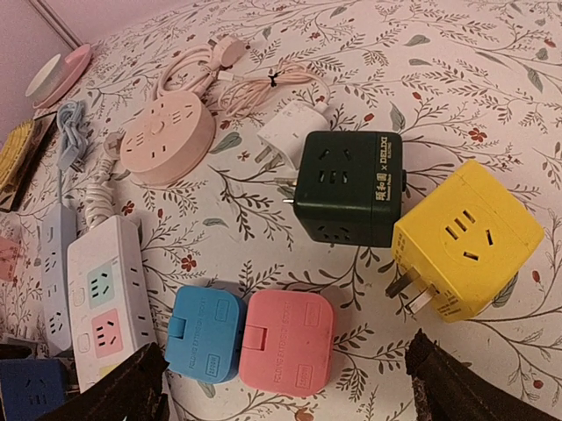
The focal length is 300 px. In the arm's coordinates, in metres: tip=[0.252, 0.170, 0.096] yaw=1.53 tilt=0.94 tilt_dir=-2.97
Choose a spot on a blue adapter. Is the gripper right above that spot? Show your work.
Blue adapter: pixel (205, 328)
Where the gripper would land: (323, 355)
Error right in the image ≈ -0.077 m
Error up in the image ≈ 0.018 m
Image right, in the arm's axes = (cos(yaw), sin(yaw)) = (cos(1.53), sin(1.53)) = (0.041, 0.999)
Image up, in the arm's axes = (-sin(yaw), cos(yaw)) = (-0.999, 0.041)
Move = error right × image right + error up × image up = -0.077 × (0.041, 0.999) + 0.018 × (-0.999, 0.041) = (-0.021, -0.076) m
Target = tip + move = (0.252, 0.170) + (-0.021, -0.076) = (0.231, 0.094) m
Length of the move = √((-0.021)² + (-0.076)²) = 0.079 m
Lined up (within 0.02 m)? 0.079 ≥ 0.02, so no
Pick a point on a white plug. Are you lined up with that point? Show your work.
White plug: pixel (284, 135)
Where the gripper would land: (323, 355)
Error right in the image ≈ -0.015 m
Error up in the image ≈ 0.151 m
Image right, in the arm's axes = (cos(yaw), sin(yaw)) = (cos(1.53), sin(1.53)) = (0.041, 0.999)
Image up, in the arm's axes = (-sin(yaw), cos(yaw)) = (-0.999, 0.041)
Move = error right × image right + error up × image up = -0.015 × (0.041, 0.999) + 0.151 × (-0.999, 0.041) = (-0.151, -0.009) m
Target = tip + move = (0.252, 0.170) + (-0.151, -0.009) = (0.101, 0.161) m
Length of the move = √((-0.151)² + (-0.009)²) = 0.151 m
Lined up (within 0.02 m)? 0.151 ≥ 0.02, so no
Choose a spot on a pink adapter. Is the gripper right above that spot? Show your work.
Pink adapter: pixel (285, 359)
Where the gripper would land: (323, 355)
Error right in the image ≈ -0.022 m
Error up in the image ≈ -0.002 m
Image right, in the arm's axes = (cos(yaw), sin(yaw)) = (cos(1.53), sin(1.53)) = (0.041, 0.999)
Image up, in the arm's axes = (-sin(yaw), cos(yaw)) = (-0.999, 0.041)
Move = error right × image right + error up × image up = -0.022 × (0.041, 0.999) + (-0.002) × (-0.999, 0.041) = (0.001, -0.022) m
Target = tip + move = (0.252, 0.170) + (0.001, -0.022) = (0.253, 0.148) m
Length of the move = √(0.001² + (-0.022)²) = 0.022 m
Lined up (within 0.02 m)? 0.022 ≥ 0.02, so no
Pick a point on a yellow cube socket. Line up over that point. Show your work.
Yellow cube socket: pixel (469, 236)
Where the gripper would land: (323, 355)
Error right in the image ≈ 0.080 m
Error up in the image ≈ 0.045 m
Image right, in the arm's axes = (cos(yaw), sin(yaw)) = (cos(1.53), sin(1.53)) = (0.041, 0.999)
Image up, in the arm's axes = (-sin(yaw), cos(yaw)) = (-0.999, 0.041)
Move = error right × image right + error up × image up = 0.080 × (0.041, 0.999) + 0.045 × (-0.999, 0.041) = (-0.042, 0.082) m
Target = tip + move = (0.252, 0.170) + (-0.042, 0.082) = (0.210, 0.252) m
Length of the move = √((-0.042)² + 0.082²) = 0.092 m
Lined up to begin with (within 0.02 m)? 0.092 ≥ 0.02, so no
